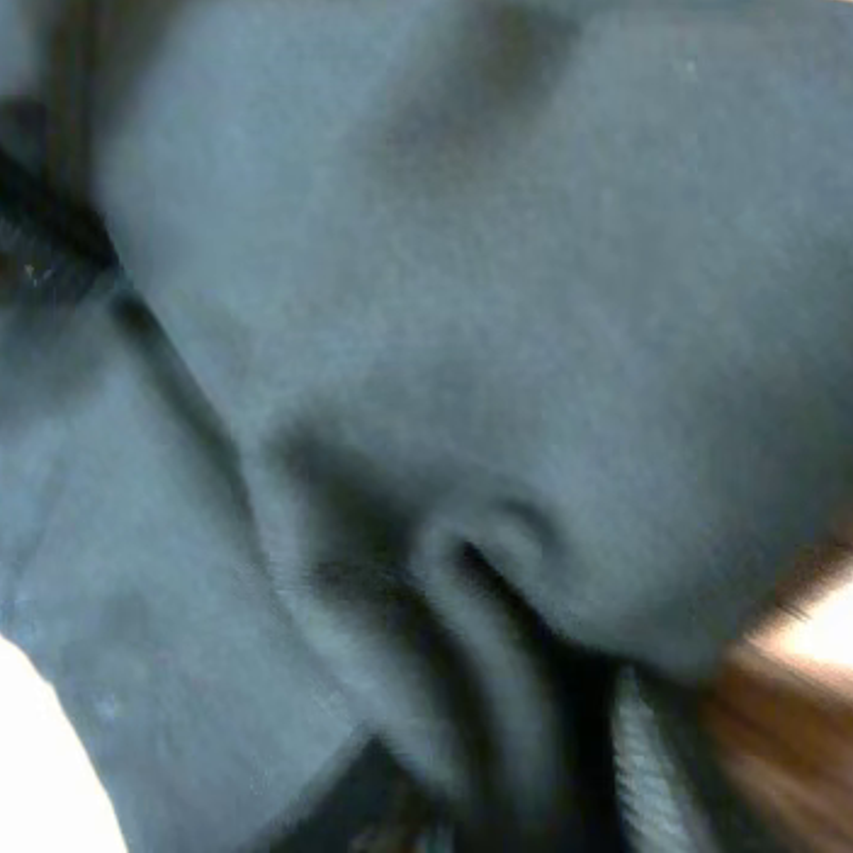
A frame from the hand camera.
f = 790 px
offset to the cloth seen at x=567, y=297, gripper frame: 0.004 meters right; 0.040 meters up; 0.035 meters forward
